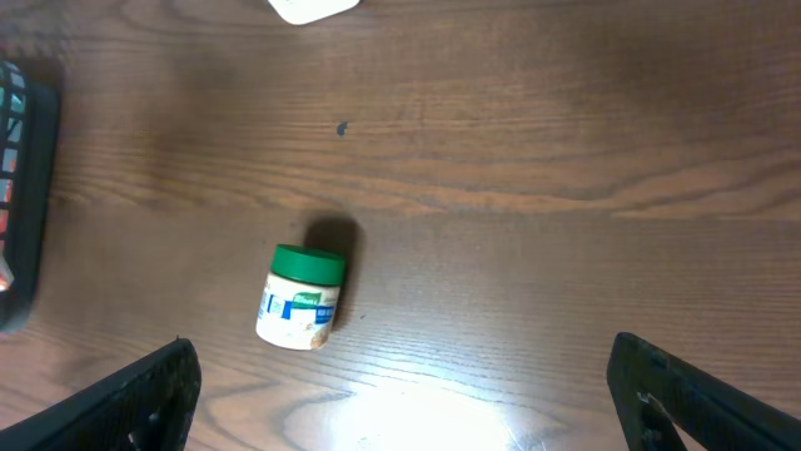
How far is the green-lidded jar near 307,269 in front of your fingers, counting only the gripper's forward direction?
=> 230 mm ahead.
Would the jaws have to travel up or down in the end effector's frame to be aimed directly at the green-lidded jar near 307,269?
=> You'd move down.
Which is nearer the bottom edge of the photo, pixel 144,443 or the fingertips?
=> Pixel 144,443 is nearer the bottom of the photo than the fingertips.
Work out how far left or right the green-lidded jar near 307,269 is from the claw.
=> Around 78 mm to the left.
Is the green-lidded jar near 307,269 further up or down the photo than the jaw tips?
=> The green-lidded jar near 307,269 is further up in the photo.
